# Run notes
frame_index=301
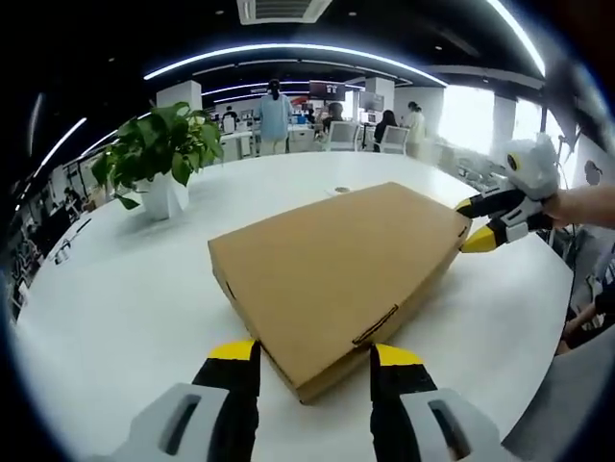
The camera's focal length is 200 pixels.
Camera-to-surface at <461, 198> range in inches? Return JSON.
{"answer_in": 21.6}
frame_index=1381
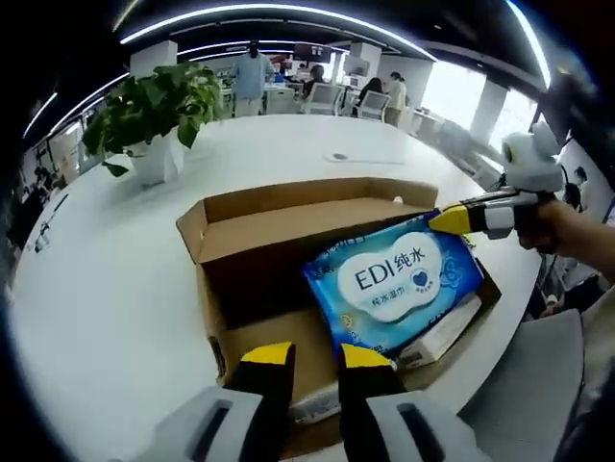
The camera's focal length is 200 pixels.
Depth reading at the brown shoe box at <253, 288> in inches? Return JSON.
{"answer_in": 7.5}
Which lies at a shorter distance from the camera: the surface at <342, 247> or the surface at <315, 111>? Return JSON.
{"answer": "surface at <342, 247>"}
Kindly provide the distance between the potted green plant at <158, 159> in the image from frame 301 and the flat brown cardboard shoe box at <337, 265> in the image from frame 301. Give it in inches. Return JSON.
{"answer_in": 17.5}
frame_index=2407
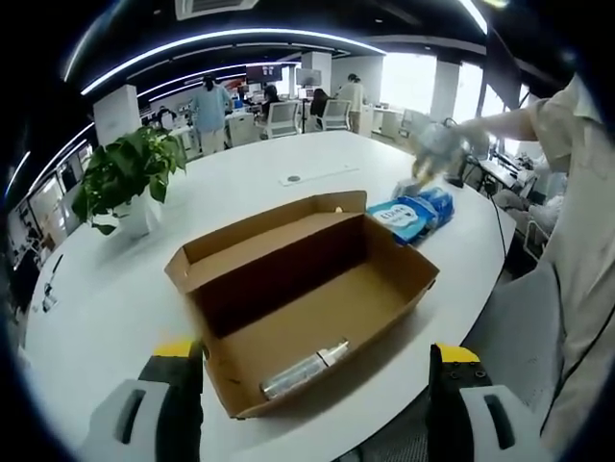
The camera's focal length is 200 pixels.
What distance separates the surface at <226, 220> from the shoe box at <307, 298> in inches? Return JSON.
{"answer_in": 11.4}
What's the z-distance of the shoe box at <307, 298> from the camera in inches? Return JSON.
{"answer_in": 12.1}
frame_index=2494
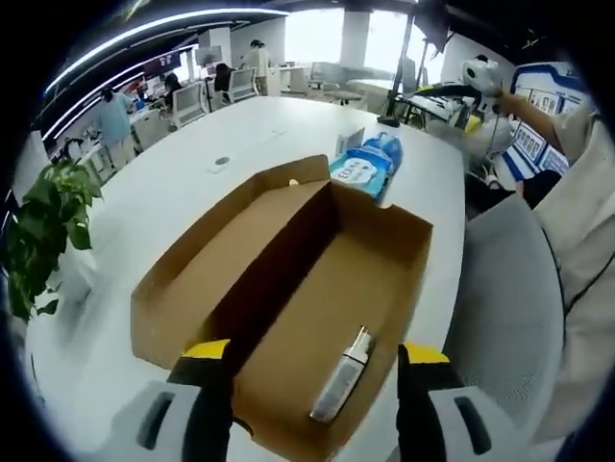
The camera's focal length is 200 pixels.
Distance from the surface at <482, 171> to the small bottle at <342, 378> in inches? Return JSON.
{"answer_in": 78.3}
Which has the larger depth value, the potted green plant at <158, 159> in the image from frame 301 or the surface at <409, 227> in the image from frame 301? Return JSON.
{"answer": "potted green plant at <158, 159> in the image from frame 301"}
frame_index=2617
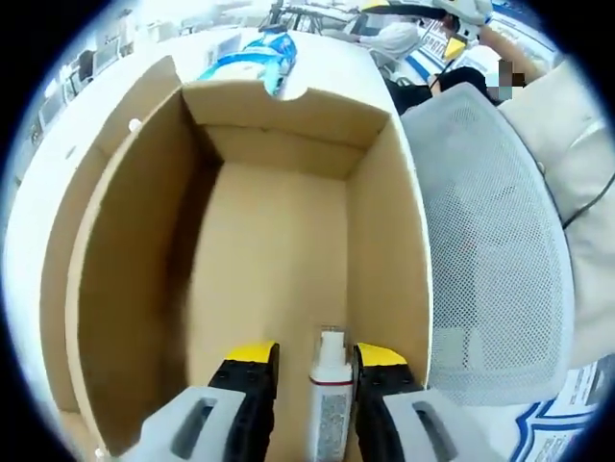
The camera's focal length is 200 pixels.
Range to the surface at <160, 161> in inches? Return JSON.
{"answer_in": 3.6}
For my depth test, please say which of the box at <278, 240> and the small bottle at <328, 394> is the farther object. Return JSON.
{"answer": "box"}
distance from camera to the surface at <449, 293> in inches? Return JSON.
{"answer_in": 7.7}
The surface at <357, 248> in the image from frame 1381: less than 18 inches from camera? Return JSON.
{"answer": true}
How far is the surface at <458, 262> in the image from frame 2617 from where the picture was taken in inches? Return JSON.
{"answer_in": 8.0}
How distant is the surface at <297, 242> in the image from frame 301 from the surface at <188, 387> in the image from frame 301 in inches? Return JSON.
{"answer_in": 5.1}
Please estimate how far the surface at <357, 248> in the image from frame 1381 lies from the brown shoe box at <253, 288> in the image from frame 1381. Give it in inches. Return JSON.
{"answer_in": 4.3}
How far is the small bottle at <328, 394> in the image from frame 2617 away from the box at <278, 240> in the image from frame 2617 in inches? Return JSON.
{"answer_in": 4.7}
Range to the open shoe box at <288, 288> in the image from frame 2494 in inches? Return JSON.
{"answer_in": 10.4}
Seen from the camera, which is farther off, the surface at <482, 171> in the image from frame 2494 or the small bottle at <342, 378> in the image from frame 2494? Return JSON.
{"answer": "surface at <482, 171> in the image from frame 2494"}
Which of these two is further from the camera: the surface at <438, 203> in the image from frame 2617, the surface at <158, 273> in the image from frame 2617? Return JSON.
{"answer": "surface at <438, 203> in the image from frame 2617"}
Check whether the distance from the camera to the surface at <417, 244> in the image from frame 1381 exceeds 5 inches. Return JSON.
{"answer": true}
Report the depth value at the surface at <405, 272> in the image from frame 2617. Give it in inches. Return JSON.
{"answer_in": 3.7}
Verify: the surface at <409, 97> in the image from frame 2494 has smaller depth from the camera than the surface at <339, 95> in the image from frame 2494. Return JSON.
{"answer": true}
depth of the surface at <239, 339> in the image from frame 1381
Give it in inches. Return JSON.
{"answer_in": 7.4}
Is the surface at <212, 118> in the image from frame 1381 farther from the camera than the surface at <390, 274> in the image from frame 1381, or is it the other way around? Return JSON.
{"answer": "surface at <212, 118> in the image from frame 1381"}
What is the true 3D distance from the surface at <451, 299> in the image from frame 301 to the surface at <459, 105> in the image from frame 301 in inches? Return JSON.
{"answer_in": 204.7}
